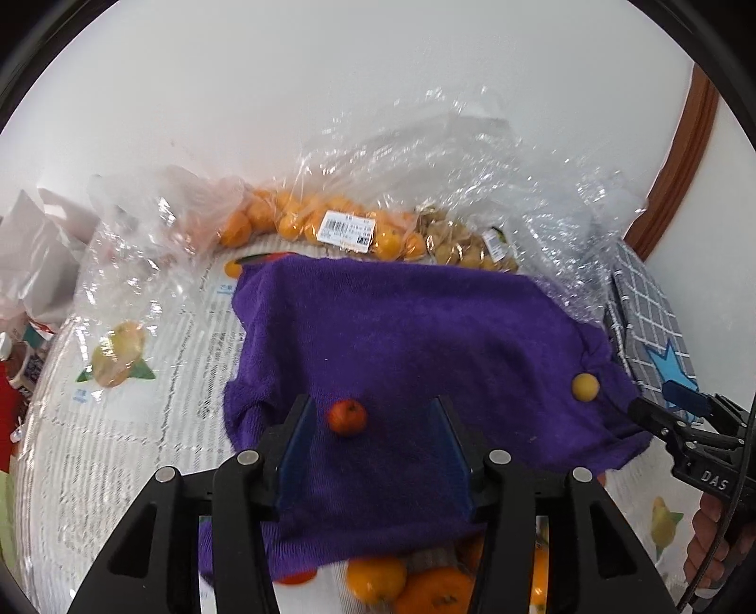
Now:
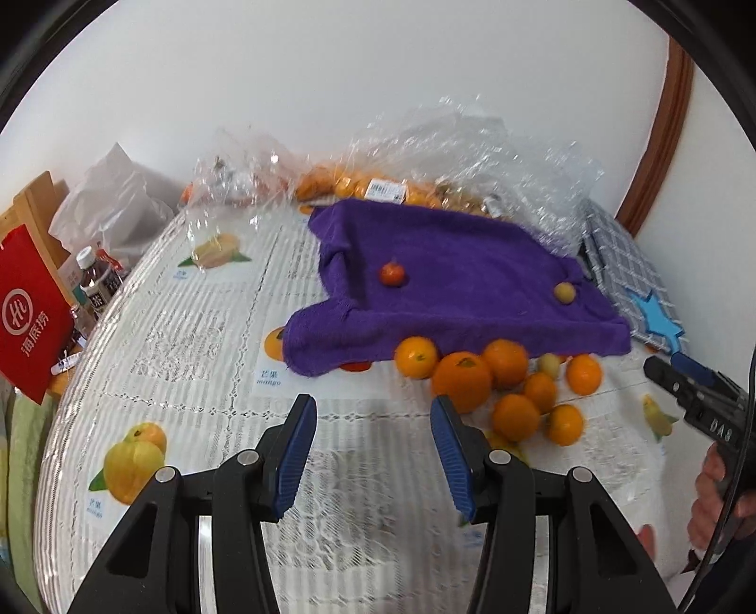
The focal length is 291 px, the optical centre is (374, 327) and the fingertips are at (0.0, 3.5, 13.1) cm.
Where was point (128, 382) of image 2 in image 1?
[61, 553]
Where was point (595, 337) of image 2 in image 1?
[617, 454]
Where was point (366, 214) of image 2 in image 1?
[312, 283]
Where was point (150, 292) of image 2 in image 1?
[54, 420]
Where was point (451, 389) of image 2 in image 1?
out of view
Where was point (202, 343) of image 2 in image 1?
[112, 521]
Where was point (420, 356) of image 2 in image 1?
[379, 593]
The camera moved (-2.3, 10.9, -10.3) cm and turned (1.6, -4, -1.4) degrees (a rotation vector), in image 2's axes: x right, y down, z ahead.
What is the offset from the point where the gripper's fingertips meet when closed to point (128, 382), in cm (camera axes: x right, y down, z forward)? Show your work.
Match in image 1: (61, 553)
Lens distortion: too large to triangulate
Estimated depth: about 16.6 cm
Right of the camera: about -19.5 cm
Down from the camera: about 4.4 cm
Offset = (right, down, depth) - fingertips = (-19.5, 4.4, 16.6) - (0.0, 3.5, 13.1) = (-19.5, 0.9, 3.5) cm
Between the fingers? no
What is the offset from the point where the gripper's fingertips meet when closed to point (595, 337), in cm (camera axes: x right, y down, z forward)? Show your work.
Match in image 1: (617, 454)
Lens distortion: too large to triangulate
Estimated depth: about 24.4 cm
Right of the camera: about 23.5 cm
Down from the camera: about 1.1 cm
Offset = (right, down, depth) - fingertips = (23.5, 1.1, 24.4) - (0.0, 3.5, 13.1) = (23.5, -2.4, 11.3) cm
Between the fingers? no
